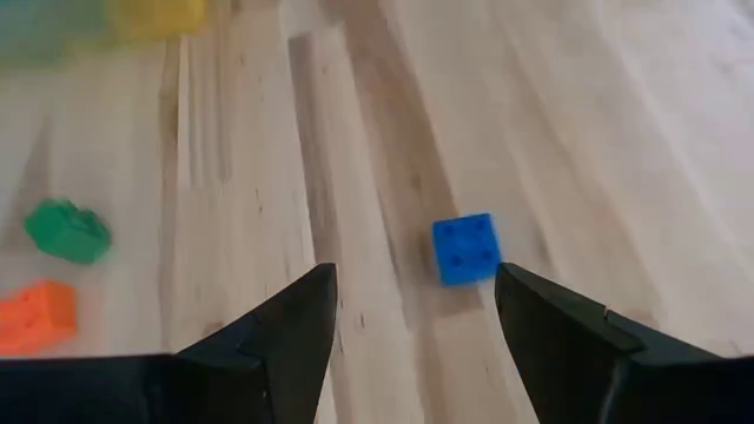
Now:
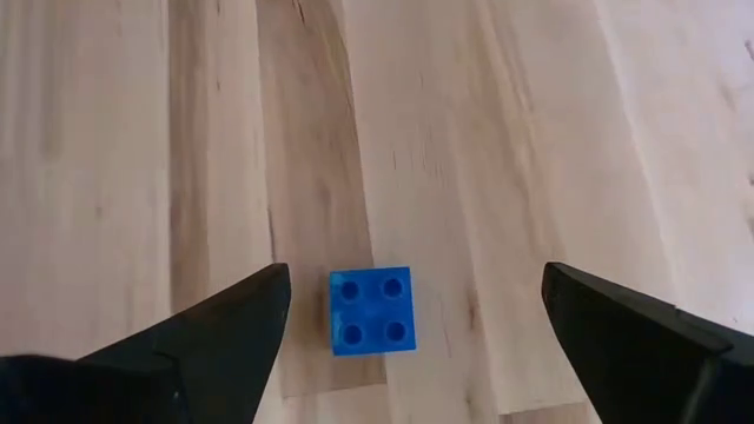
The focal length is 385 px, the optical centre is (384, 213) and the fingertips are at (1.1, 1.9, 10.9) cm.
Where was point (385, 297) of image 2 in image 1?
[475, 232]
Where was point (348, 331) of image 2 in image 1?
[450, 258]
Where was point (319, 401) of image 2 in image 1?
[434, 329]
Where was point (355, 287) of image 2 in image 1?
[452, 229]
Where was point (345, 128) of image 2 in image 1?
[425, 137]
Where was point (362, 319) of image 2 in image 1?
[460, 249]
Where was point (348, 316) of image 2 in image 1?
[449, 248]
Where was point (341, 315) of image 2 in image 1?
[444, 248]
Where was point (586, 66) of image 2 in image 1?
[601, 67]
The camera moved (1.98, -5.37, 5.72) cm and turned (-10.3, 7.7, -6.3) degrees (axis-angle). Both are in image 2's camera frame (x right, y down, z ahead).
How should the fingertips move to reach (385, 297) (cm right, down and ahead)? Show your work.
Match in image 1: (475, 232)
Lens distortion: small
Corrected for the turn = (475, 232) rotated by (10.3, -7.7, 6.3) degrees = (423, 170)
Shift in y = 170 - 297 = -127 px
Pixels from centre = 170 - 213 = -43 px
Depth = (focal length * move down - pixels from centre * move ahead) / shift = (385 * (-5.37) - (-43) * 5.72) / (-127) = (-2067.45 - (-245.96)) / (-127) = -1821.49 / (-127) = 14.3 cm
Right of the camera = (x - centre x) * depth / focal length = (385 - 384) * 14.3 / 385 = 0.0 cm
Down from the camera = (y - centre y) * depth / focal length = (297 - 213) * 14.3 / 385 = 3.1 cm
Offset = (right, down, depth) - fingertips = (0.0, 3.1, 14.3) - (1.1, 1.9, 10.9) = (-1.1, 1.2, 3.4) cm
Is that point where the fingertips would close? no
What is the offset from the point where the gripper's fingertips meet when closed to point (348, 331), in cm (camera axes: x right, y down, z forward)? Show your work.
Match in image 1: (450, 258)
Lens distortion: small
Corrected for the turn = (450, 258) rotated by (10.3, -7.7, 6.3) degrees = (396, 192)
Shift in y = 192 - 331 = -139 px
Pixels from centre = 192 - 213 = -21 px
Depth = (focal length * move down - pixels from centre * move ahead) / shift = (385 * (-5.37) - (-21) * 5.72) / (-139) = (-2067.45 - (-120.12)) / (-139) = -1947.33 / (-139) = 14.0 cm
Right of the camera = (x - centre x) * depth / focal length = (348 - 384) * 14.0 / 385 = -1.3 cm
Down from the camera = (y - centre y) * depth / focal length = (331 - 213) * 14.0 / 385 = 4.3 cm
Offset = (right, down, depth) - fingertips = (-1.3, 4.3, 14.0) - (1.1, 1.9, 10.9) = (-2.4, 2.4, 3.1) cm
Is that point where the fingertips would close? no
